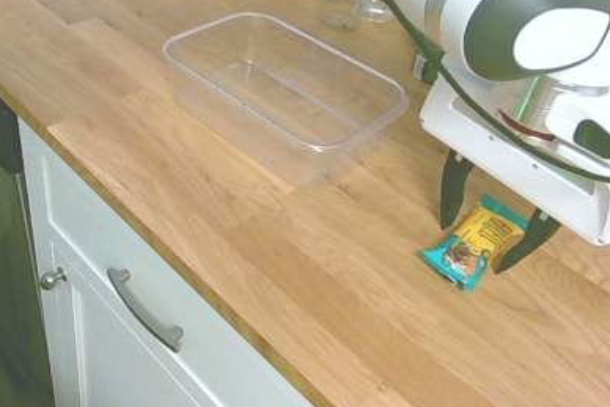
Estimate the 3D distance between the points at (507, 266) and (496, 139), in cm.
13.0
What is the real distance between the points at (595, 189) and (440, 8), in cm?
20.5
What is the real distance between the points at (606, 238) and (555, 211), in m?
0.042
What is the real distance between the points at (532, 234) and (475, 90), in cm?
13.9
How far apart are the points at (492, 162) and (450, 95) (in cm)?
7.2
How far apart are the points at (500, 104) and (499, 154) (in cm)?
6.2
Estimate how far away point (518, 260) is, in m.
0.563
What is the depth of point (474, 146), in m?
0.561
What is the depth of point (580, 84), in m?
0.449
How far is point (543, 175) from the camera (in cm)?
51.0
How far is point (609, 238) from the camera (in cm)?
47.7
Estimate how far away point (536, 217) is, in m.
0.534
